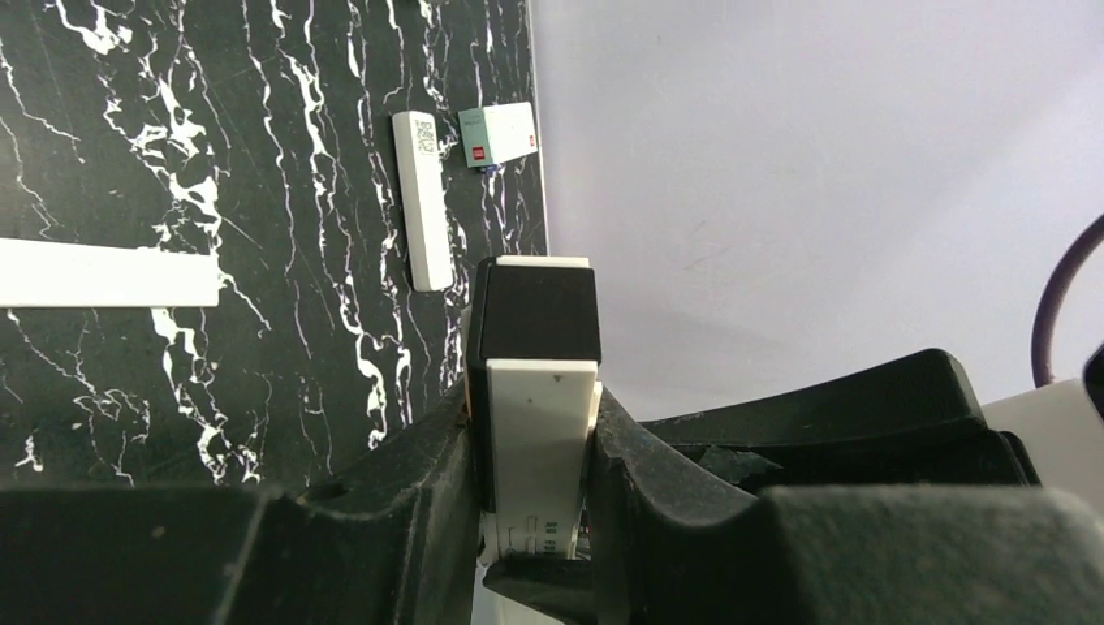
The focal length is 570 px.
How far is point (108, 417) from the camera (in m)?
0.268
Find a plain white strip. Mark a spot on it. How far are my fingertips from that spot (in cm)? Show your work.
Where the fingertips would meet: at (532, 385), depth ≈ 14.9 cm
Plain white strip: at (55, 274), depth ≈ 24.7 cm
Ahead = object depth − fingertip depth = 24.7 − 14.9 = 9.8 cm
Right of the fingertips ≈ -21.4 cm
Down from the fingertips ≈ -3.7 cm
Distance = √(ahead² + right² + down²) = √(9.8² + (-21.4)² + (-3.7)²) = 23.8 cm
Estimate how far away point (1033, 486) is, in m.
0.134
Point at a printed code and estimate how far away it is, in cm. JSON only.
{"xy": [427, 133], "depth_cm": 47.5}
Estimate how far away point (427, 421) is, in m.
0.106
